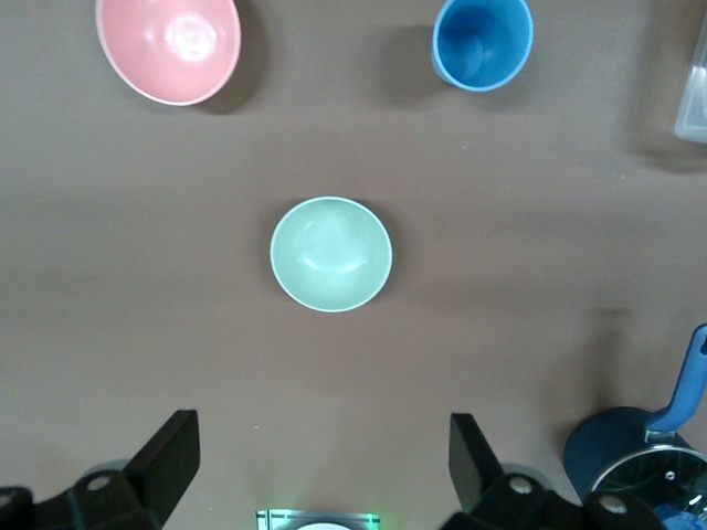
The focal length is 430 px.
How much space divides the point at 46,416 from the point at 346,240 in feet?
1.704

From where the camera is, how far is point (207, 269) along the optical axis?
1.779ft

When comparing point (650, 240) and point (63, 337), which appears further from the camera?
point (63, 337)

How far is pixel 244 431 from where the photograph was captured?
62.1 cm

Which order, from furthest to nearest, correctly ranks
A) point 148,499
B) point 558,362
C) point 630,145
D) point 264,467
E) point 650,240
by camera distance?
point 264,467 → point 558,362 → point 650,240 → point 630,145 → point 148,499

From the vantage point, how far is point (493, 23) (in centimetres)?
40.8

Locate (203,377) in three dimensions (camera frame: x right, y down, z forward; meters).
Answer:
(-0.212, 0.154, 0.593)

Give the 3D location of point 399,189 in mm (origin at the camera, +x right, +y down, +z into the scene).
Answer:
(51, -91, 505)

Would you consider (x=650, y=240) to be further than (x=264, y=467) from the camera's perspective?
No

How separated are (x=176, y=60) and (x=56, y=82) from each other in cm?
14.4

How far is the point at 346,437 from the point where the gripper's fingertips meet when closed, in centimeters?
49.5

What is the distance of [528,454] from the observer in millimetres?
624

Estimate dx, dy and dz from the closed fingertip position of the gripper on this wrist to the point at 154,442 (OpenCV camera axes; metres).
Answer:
(-0.049, -0.008, -0.039)

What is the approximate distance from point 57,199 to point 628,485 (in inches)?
31.00

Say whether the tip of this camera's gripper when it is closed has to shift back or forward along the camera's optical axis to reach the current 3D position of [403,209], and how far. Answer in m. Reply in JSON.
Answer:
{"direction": "forward", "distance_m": 0.349}

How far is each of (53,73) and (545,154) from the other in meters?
0.559

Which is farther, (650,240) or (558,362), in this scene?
(558,362)

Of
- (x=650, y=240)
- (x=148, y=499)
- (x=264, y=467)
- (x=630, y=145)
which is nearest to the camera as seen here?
(x=148, y=499)

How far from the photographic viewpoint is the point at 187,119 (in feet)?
1.587

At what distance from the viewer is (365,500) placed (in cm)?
66.0

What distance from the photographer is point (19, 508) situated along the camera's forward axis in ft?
0.316

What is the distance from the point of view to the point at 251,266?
54.0cm

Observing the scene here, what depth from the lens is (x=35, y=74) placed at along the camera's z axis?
1.546 ft

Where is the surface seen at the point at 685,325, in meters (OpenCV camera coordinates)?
(0.429, 0.076, 0.552)

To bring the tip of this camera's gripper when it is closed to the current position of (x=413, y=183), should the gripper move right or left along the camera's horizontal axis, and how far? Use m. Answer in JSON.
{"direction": "right", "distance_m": 0.078}

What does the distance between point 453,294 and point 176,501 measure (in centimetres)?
45.2

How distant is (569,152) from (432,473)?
19.06 inches
